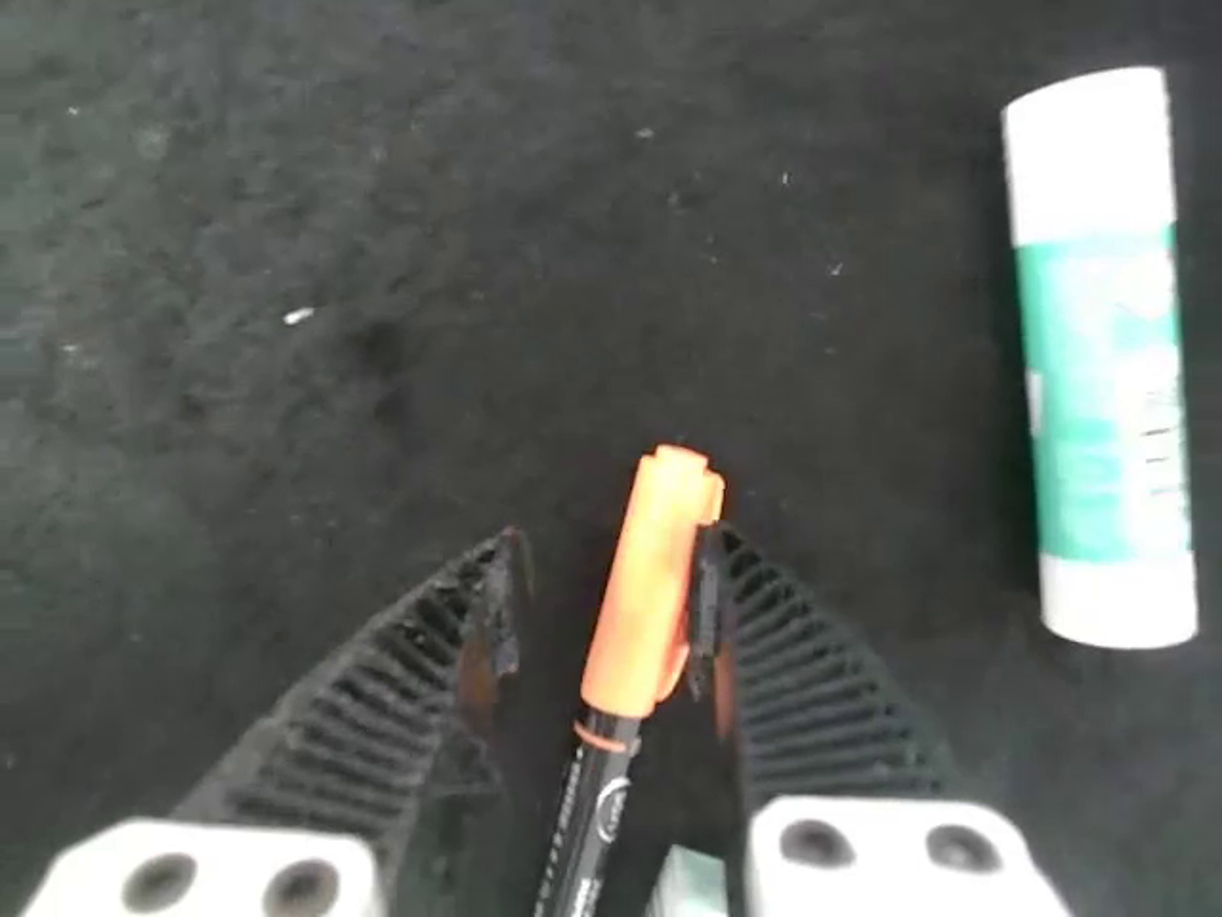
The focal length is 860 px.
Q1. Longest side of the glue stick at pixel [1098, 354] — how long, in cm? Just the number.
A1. 8.4

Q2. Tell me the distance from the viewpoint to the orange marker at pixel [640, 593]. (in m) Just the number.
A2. 0.134

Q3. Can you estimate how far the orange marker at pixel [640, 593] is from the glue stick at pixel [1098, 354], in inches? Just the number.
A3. 3.0

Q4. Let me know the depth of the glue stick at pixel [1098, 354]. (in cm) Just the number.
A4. 12.6

